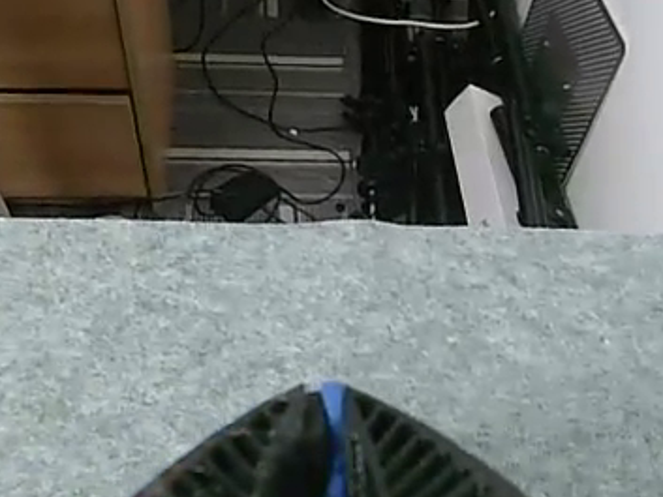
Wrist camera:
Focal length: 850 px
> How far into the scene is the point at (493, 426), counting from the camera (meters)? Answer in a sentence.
Relative to the camera, the point at (493, 426) sits at a depth of 0.304 m.
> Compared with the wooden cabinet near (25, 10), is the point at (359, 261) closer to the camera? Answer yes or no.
Yes.
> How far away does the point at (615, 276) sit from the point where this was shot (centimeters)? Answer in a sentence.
From the viewpoint of this photo, the point at (615, 276) is 33.5 cm away.
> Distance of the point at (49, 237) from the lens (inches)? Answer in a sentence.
The point at (49, 237) is at a depth of 13.8 in.
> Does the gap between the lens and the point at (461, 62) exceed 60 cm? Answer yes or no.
Yes.
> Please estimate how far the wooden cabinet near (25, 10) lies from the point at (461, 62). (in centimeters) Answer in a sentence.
Between the wooden cabinet near (25, 10) and the point at (461, 62), the distance is 53.5 cm.
